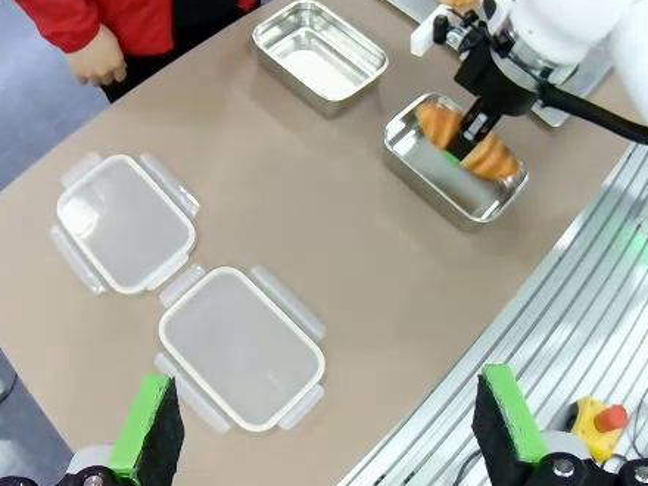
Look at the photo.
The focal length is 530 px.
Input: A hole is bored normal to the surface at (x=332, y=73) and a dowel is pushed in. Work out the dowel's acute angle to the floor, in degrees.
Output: roughly 88°
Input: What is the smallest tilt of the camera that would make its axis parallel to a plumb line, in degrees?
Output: roughly 22°
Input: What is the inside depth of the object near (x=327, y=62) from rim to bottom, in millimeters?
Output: roughly 53 mm
